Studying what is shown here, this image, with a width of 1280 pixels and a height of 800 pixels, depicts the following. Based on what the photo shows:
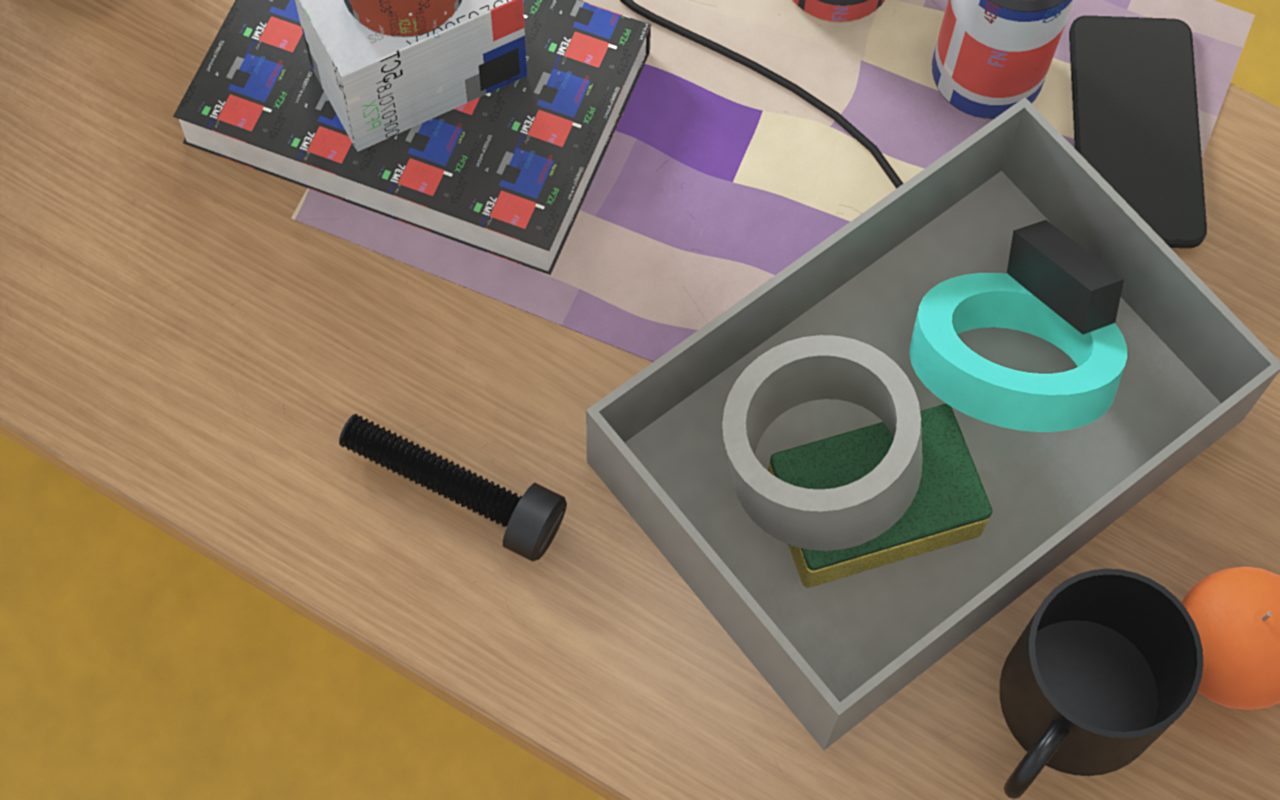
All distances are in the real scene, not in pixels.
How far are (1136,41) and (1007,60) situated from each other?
0.390 feet

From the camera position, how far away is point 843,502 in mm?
1063

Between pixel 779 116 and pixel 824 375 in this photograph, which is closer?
pixel 824 375

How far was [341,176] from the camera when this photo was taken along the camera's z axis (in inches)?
47.01

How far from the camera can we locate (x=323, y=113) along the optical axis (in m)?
1.209

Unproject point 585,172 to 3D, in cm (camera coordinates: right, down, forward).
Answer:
(-3.1, -12.8, 121.1)

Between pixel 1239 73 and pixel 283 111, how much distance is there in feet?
3.730

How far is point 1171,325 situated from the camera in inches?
46.34

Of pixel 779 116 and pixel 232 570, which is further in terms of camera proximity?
pixel 779 116

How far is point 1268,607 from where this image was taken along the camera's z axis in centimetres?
107.4

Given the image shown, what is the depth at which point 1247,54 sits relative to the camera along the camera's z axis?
2.045 m

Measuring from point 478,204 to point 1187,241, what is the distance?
39.8 cm

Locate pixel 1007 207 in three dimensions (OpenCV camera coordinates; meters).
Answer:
(0.209, -0.109, 1.226)

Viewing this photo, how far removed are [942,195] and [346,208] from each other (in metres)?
0.335

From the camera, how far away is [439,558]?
114.5 cm

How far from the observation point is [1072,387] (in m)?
1.106
